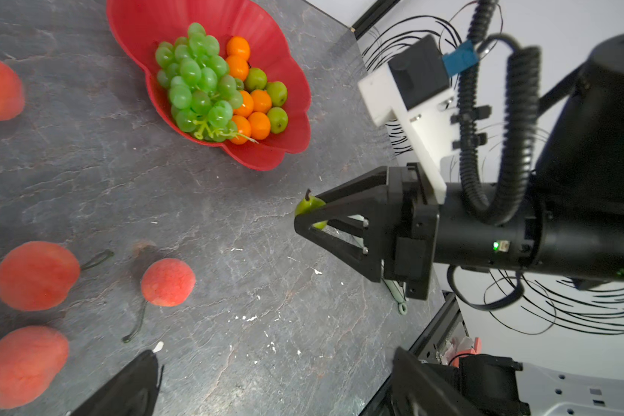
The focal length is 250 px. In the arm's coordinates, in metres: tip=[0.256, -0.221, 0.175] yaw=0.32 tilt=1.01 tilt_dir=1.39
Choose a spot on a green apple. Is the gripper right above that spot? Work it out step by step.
Green apple: at (309, 204)
Spot straight below the gripper: (153, 340)
Gap right in the image ≈ 0.082 m
Gap up in the image ≈ 0.100 m
Image right, in the arm's axes = (cos(yaw), sin(yaw)) = (cos(0.32), sin(0.32)) = (0.949, 0.315)
Image up, in the arm's axes = (-sin(yaw), cos(yaw)) = (-0.315, 0.949)
Move = gap right * image right + gap up * image up = 0.082 * (0.949, 0.315) + 0.100 * (-0.315, 0.949) = (0.046, 0.121) m
Target = tip + move = (0.256, -0.221) + (0.046, 0.121) = (0.302, -0.100) m
Length of the move = sqrt(0.046^2 + 0.121^2) = 0.129 m
Lined up (within 0.02 m)? 0.129 >= 0.02, so no
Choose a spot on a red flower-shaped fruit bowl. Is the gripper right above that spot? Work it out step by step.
Red flower-shaped fruit bowl: at (136, 12)
Spot straight below the gripper: (153, 340)
Gap right in the image ≈ -0.071 m
Gap up in the image ≈ 0.278 m
Image right, in the arm's axes = (cos(yaw), sin(yaw)) = (cos(0.32), sin(0.32)) = (0.949, 0.315)
Image up, in the arm's axes = (-sin(yaw), cos(yaw)) = (-0.315, 0.949)
Move = gap right * image right + gap up * image up = -0.071 * (0.949, 0.315) + 0.278 * (-0.315, 0.949) = (-0.155, 0.241) m
Target = tip + move = (0.256, -0.221) + (-0.155, 0.241) = (0.101, 0.020) m
Length of the move = sqrt((-0.155)^2 + 0.241^2) = 0.287 m
Lined up (within 0.02 m)? 0.287 >= 0.02, so no
